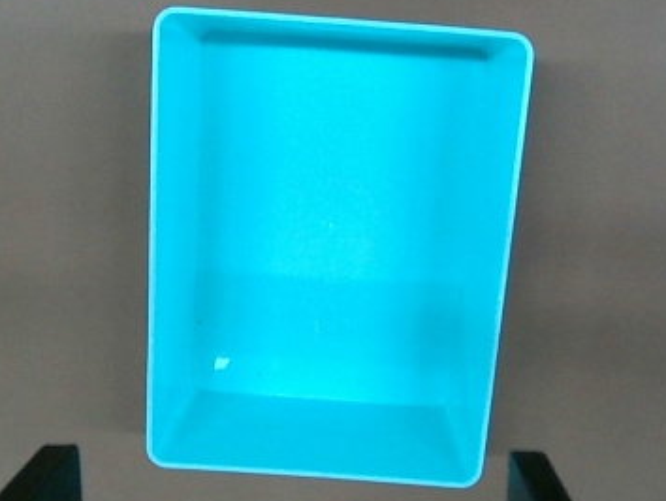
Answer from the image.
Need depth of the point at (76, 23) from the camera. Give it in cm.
55 cm from the camera.
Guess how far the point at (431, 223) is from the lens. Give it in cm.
Roughly 58 cm from the viewpoint.
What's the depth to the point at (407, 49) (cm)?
55 cm from the camera.
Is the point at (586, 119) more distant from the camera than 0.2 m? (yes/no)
Yes.
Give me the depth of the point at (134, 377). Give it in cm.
Estimated at 63 cm.
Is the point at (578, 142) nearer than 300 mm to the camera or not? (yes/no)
No.
